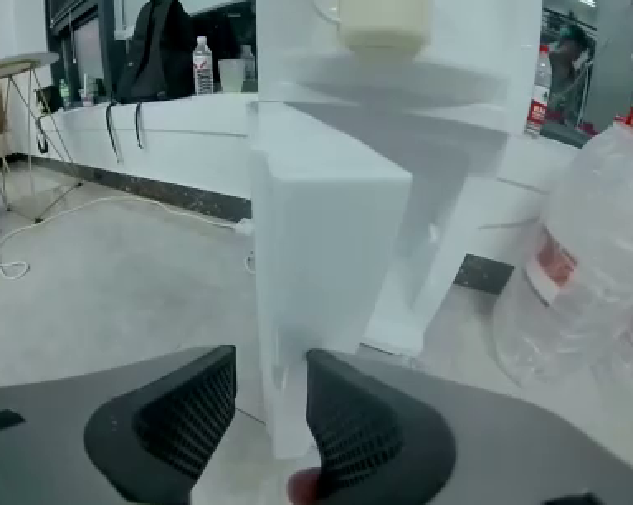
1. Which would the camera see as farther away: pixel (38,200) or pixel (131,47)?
pixel (38,200)
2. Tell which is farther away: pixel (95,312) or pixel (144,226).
pixel (144,226)
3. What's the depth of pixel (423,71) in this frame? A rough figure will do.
~19 cm
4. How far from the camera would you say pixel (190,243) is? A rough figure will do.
~67 cm
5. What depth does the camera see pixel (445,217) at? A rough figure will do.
~34 cm
